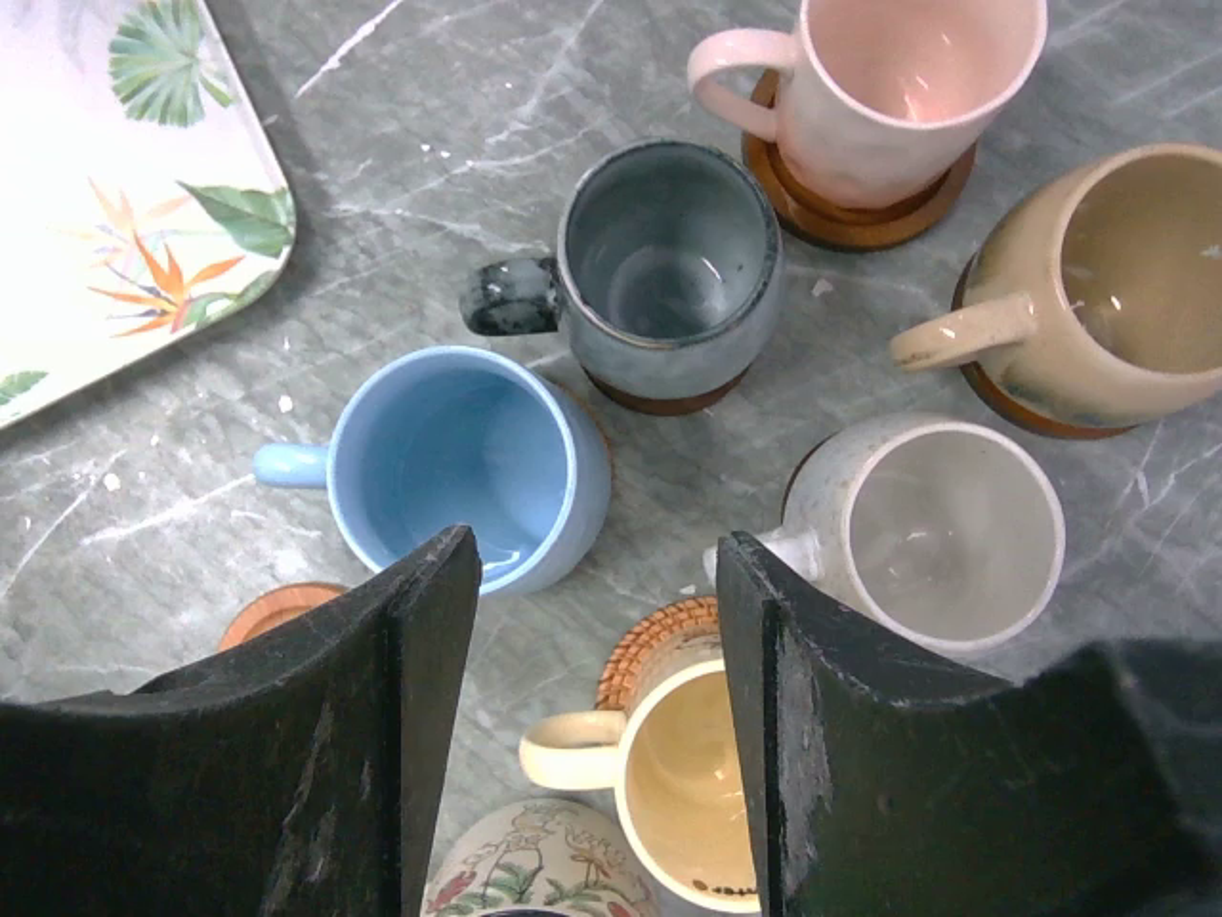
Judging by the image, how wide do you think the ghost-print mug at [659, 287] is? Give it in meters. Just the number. 0.09
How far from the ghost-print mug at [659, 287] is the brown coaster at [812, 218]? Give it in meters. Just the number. 0.08
